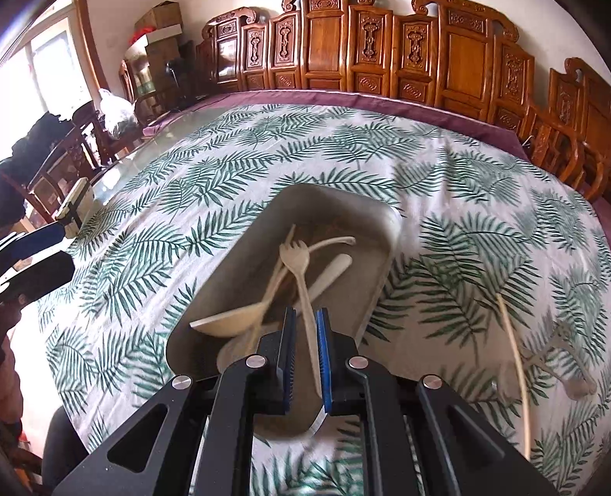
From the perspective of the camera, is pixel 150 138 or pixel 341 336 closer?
pixel 341 336

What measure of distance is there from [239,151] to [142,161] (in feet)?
1.057

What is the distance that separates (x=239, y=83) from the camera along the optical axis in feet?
4.084

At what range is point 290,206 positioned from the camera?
0.242 m

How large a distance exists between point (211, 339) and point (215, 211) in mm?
189

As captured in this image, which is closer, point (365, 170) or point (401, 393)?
point (401, 393)

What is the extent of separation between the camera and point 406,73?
2.657 feet

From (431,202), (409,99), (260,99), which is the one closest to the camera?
(431,202)

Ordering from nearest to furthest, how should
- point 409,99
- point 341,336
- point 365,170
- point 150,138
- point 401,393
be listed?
1. point 401,393
2. point 341,336
3. point 365,170
4. point 150,138
5. point 409,99

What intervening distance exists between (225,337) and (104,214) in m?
0.442

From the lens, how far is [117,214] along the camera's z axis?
358 mm

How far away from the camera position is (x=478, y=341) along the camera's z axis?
164 mm

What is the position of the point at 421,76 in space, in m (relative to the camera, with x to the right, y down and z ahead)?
(0.522, -0.789, 0.784)

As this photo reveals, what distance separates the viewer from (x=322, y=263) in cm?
23.0

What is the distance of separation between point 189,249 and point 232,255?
0.115 meters

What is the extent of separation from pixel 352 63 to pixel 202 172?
3.333 ft

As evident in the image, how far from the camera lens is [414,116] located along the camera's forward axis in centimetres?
74.2

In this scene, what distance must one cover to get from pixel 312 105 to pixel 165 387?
0.643 metres

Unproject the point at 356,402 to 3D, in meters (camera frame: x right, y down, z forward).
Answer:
(0.016, 0.049, 0.064)

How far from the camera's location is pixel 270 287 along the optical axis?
201 millimetres

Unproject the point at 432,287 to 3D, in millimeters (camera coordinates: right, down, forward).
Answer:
(122, 38, 205)

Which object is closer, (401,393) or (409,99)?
(401,393)

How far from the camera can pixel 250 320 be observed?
174 mm
